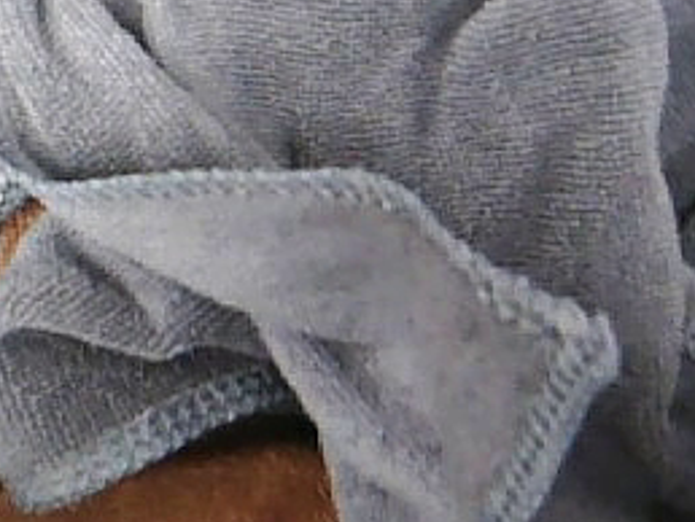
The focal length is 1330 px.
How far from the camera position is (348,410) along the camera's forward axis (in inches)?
7.70

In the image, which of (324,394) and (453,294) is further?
(324,394)

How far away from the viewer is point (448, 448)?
0.168 meters

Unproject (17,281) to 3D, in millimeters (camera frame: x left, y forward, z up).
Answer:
(49, 198, -3)

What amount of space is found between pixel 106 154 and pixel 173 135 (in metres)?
0.011

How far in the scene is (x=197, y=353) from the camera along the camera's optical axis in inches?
8.31

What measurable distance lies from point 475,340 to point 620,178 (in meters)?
0.067

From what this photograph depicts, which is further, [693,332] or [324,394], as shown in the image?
[693,332]

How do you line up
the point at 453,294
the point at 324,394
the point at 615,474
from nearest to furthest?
the point at 453,294 < the point at 324,394 < the point at 615,474

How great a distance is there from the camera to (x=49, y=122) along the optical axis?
0.199 metres

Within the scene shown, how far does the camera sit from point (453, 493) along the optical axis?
0.548 feet

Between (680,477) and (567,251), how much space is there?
0.042m

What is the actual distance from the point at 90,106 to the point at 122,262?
2.4 centimetres

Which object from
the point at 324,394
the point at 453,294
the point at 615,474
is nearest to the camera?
the point at 453,294

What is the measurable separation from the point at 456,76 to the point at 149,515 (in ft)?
0.283

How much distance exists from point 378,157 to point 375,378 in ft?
0.144

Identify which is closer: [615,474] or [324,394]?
[324,394]

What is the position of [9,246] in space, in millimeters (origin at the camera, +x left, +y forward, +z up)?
(56, 221, 2)

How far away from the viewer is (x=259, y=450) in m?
0.223

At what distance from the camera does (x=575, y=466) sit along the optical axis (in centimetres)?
21.6

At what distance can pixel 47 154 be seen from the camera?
200 millimetres

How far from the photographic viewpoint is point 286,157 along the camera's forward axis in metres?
0.221

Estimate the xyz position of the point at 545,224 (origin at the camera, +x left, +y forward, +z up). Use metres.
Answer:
(-0.032, 0.215, 0.006)
